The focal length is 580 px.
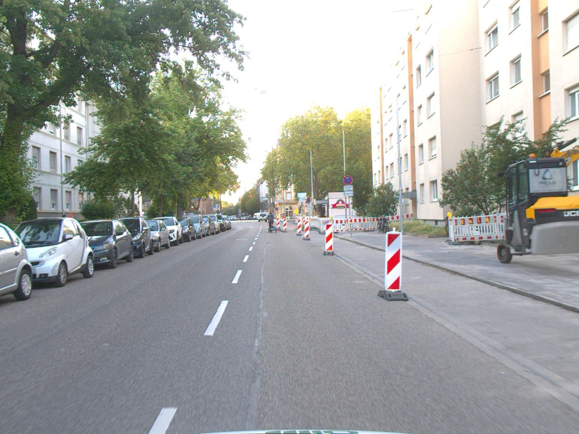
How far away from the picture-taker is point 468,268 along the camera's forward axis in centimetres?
1497

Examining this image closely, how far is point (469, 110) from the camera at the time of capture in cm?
3681

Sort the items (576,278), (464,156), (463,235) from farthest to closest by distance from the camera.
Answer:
(464,156) → (463,235) → (576,278)

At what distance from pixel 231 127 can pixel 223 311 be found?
56918 mm

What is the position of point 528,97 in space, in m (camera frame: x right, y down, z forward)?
(11.82, -5.62, 29.00)

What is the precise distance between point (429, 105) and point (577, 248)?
28.0 metres

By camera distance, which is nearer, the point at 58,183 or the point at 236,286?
the point at 236,286

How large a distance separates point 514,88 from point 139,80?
758 inches

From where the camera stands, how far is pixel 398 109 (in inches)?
2144

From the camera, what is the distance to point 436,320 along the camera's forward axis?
28.4 ft

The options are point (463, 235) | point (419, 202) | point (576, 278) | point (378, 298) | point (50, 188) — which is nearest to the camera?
point (378, 298)

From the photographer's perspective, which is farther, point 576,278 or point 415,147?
point 415,147

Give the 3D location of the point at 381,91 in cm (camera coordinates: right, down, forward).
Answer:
(1035, -1347, 6585)

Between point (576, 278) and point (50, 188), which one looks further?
point (50, 188)

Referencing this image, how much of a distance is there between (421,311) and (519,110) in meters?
23.9

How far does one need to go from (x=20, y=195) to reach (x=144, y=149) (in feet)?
59.7

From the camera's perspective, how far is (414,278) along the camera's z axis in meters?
13.9

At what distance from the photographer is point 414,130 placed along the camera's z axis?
47611mm

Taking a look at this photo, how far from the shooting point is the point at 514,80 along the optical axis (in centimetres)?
3144

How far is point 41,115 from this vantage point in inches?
885

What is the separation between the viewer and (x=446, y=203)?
32819mm

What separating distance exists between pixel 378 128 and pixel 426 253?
165 feet

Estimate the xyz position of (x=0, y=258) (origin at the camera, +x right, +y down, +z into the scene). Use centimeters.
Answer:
(-506, 70, 1017)
